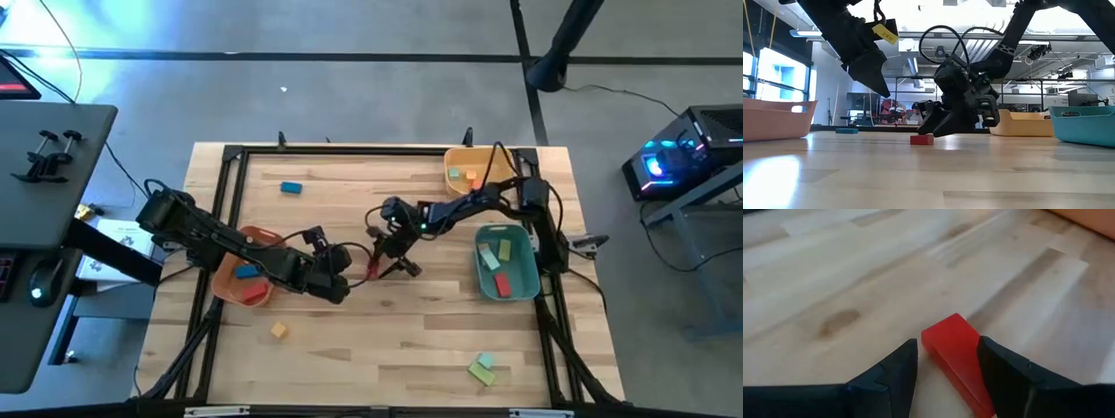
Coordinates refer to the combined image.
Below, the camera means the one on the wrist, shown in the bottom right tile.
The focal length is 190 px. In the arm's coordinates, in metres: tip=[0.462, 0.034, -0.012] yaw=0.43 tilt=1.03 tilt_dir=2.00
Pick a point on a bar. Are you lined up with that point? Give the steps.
Bar: pixel (958, 356)
Spot straight below the gripper: (951, 346)
Gap right in the image ≈ 0.004 m
Gap up in the image ≈ -0.007 m
Image right, in the arm's axes = (cos(yaw), sin(yaw)) = (cos(0.43), sin(0.43)) = (0.909, 0.417)
Image up, in the arm's axes = (-sin(yaw), cos(yaw)) = (-0.417, 0.909)
Move = gap right × image right + gap up × image up = 0.004 × (0.909, 0.417) + (-0.007) × (-0.417, 0.909) = (0.007, -0.005) m
Goal = tip + move = (0.462, 0.034) + (0.007, -0.005) = (0.469, 0.029) m
Distance to move = √(0.007² + (-0.005)²) = 0.009 m
Lined up (within 0.02 m)? 0.009 < 0.02, so yes
